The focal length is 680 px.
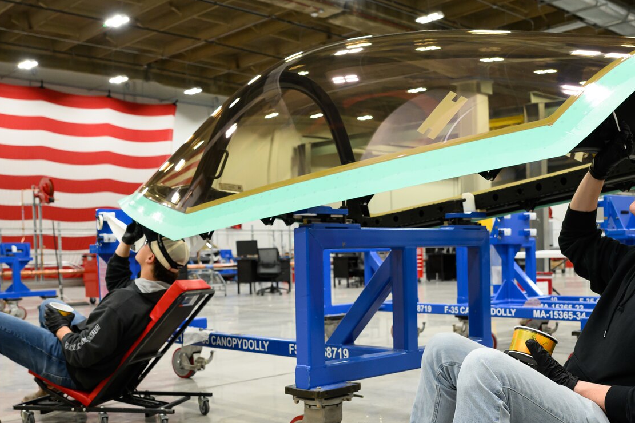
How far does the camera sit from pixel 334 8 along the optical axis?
1190cm

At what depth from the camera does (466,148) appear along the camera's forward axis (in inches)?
67.8

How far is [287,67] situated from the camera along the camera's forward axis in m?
2.65

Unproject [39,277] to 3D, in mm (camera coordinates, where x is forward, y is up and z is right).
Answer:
(12317, -1197, -4965)

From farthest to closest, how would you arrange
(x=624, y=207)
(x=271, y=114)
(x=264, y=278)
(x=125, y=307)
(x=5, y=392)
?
(x=264, y=278), (x=624, y=207), (x=5, y=392), (x=125, y=307), (x=271, y=114)

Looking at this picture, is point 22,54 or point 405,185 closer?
point 405,185

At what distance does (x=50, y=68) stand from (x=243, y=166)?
50.2 feet

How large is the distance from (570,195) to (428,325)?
198 inches

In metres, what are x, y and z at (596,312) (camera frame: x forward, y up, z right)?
(1.78, -0.27, 0.74)

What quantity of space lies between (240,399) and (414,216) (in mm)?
1489

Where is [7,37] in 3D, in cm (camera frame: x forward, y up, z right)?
(1539, 373, -670)

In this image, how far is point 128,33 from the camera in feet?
49.2

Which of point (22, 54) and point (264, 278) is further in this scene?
point (22, 54)

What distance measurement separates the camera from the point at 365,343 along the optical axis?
19.9 feet

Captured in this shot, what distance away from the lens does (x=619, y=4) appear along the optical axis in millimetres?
12027

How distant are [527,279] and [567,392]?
180 inches

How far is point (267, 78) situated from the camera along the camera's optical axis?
9.03 feet

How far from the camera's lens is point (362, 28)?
43.5 ft

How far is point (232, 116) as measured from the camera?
2798mm

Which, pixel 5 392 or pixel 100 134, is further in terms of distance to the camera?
pixel 100 134

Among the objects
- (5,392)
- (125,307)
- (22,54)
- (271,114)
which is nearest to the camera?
(271,114)

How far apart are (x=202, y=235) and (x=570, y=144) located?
172 centimetres

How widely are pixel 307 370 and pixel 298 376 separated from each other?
6 centimetres
